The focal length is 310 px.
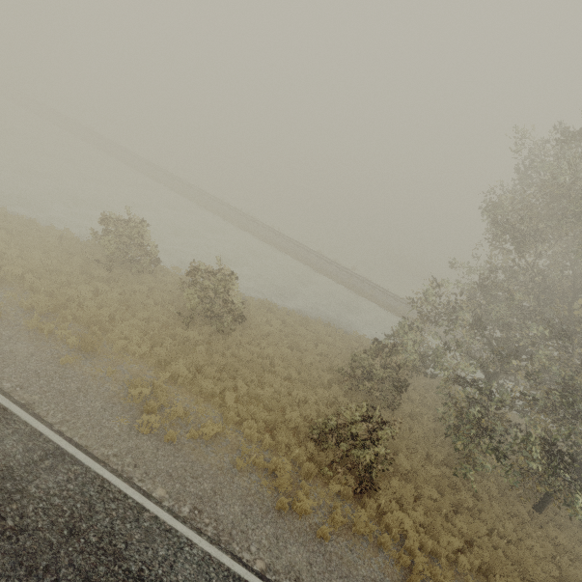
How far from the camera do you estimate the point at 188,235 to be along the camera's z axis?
26628 mm

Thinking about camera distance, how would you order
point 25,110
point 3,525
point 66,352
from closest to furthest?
1. point 3,525
2. point 66,352
3. point 25,110

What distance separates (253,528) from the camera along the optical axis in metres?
8.02

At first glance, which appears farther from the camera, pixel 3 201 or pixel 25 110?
pixel 25 110

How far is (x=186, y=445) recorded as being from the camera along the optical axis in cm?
924

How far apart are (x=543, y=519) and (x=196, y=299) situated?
1809cm

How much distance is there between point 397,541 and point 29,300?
48.3 feet

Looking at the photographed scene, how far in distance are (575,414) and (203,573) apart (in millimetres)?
11967

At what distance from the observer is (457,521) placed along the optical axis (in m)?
10.7

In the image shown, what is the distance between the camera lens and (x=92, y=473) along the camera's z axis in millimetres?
7408

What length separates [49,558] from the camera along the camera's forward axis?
19.1 feet

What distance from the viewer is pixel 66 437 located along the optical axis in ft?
26.0

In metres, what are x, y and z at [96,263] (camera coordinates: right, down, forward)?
(-9.79, -1.41, 15.65)

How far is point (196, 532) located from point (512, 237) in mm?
14249

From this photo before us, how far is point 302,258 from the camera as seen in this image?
113ft

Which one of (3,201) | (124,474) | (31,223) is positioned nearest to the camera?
(124,474)

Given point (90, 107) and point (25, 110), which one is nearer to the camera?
point (25, 110)

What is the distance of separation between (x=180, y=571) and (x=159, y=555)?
558mm

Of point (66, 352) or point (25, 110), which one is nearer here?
point (66, 352)
